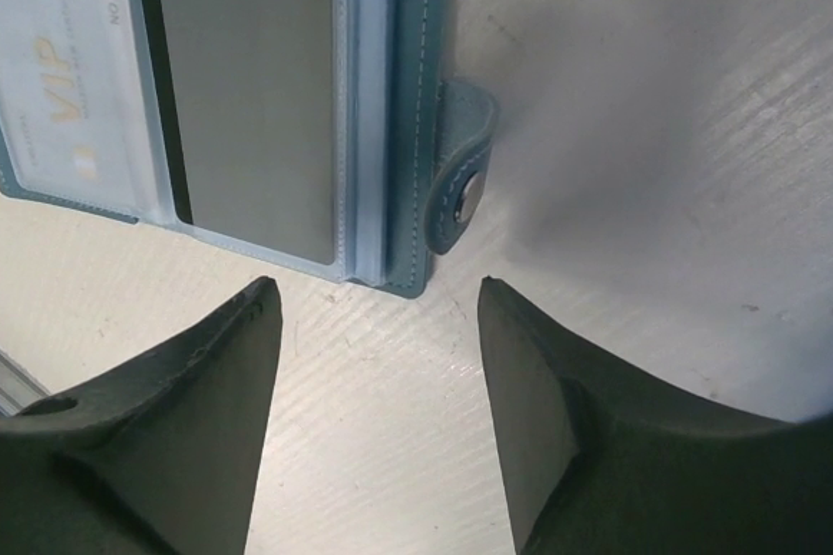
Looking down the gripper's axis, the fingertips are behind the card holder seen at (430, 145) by 1.0 inches.
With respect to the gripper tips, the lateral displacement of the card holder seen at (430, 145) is 0.5 inches to the right.
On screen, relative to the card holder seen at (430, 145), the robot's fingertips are lower.
